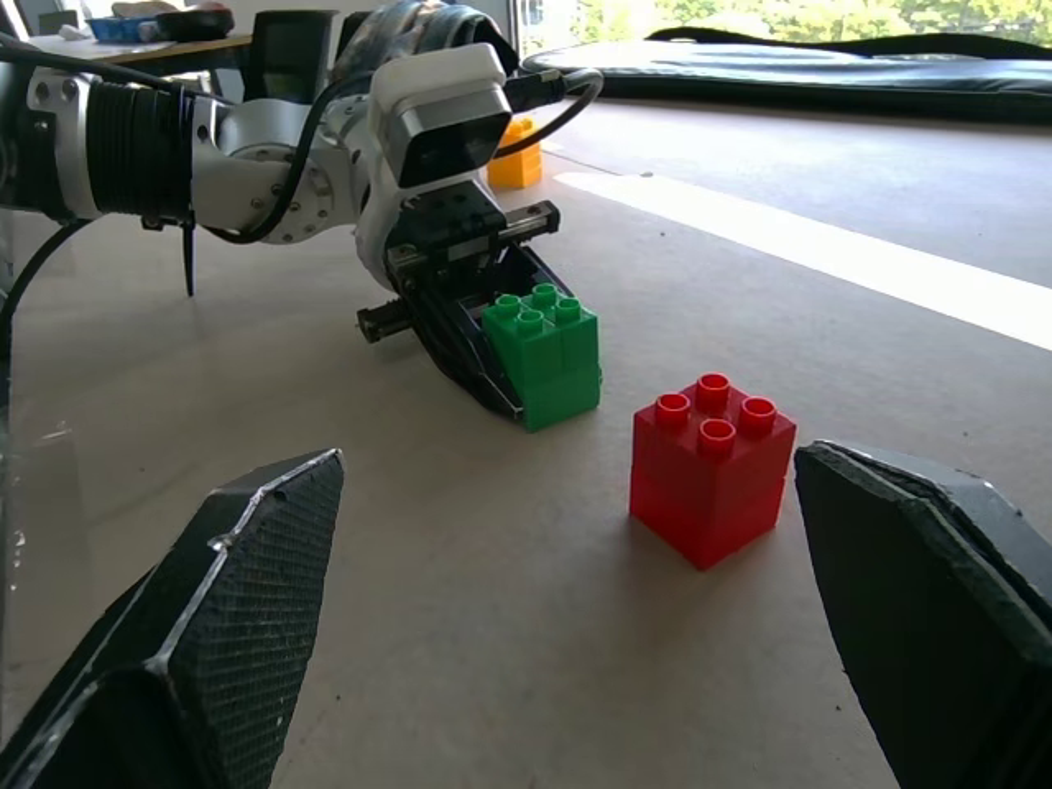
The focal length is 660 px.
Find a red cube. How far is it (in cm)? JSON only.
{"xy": [710, 444], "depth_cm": 15.8}
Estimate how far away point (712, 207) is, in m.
0.406
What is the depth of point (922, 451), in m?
0.208
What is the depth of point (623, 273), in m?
0.334
